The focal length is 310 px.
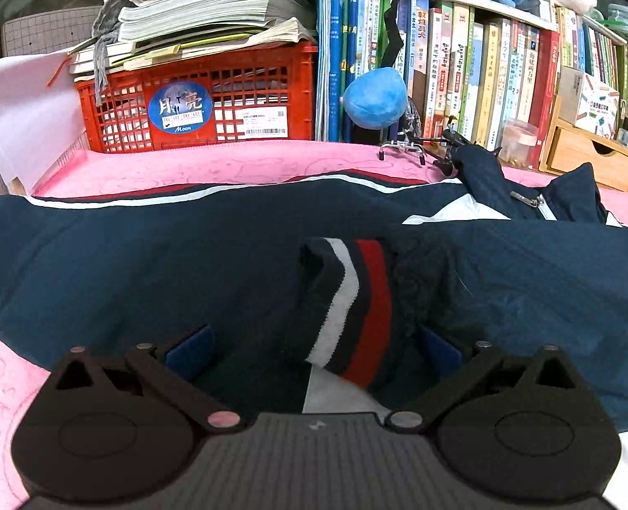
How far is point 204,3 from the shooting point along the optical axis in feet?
0.76

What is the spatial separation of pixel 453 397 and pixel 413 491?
3.2cm

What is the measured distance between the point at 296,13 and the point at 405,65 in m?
0.16

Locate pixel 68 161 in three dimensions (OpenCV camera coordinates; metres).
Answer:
(-0.373, -0.141, 0.347)

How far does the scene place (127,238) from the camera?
208mm

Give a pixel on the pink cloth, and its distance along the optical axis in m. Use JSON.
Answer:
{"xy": [234, 167], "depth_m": 0.321}

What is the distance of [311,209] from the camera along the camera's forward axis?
0.694 feet

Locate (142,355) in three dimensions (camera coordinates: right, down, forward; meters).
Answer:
(-0.053, 0.031, 0.082)

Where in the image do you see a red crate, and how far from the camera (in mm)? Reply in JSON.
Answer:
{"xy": [193, 105], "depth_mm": 357}

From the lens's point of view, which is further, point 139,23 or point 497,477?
point 139,23

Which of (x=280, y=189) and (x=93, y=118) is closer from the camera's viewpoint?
(x=280, y=189)

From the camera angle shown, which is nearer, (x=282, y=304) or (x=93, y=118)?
(x=282, y=304)

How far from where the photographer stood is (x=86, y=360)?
7.1cm

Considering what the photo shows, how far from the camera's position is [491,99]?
369 mm

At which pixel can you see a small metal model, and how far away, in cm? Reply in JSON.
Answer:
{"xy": [409, 146], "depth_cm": 32.7}

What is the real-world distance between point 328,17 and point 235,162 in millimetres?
213

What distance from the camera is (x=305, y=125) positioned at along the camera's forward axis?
36.9 centimetres

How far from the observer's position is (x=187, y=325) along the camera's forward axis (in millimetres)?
154

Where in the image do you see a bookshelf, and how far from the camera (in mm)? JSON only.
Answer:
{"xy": [505, 80], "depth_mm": 343}

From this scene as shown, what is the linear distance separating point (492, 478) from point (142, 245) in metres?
0.23

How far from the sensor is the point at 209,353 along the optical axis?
13.0 cm

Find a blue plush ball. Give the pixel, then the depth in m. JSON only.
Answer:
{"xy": [374, 98], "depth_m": 0.298}

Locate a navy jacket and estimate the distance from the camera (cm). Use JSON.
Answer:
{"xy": [151, 258], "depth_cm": 19.4}
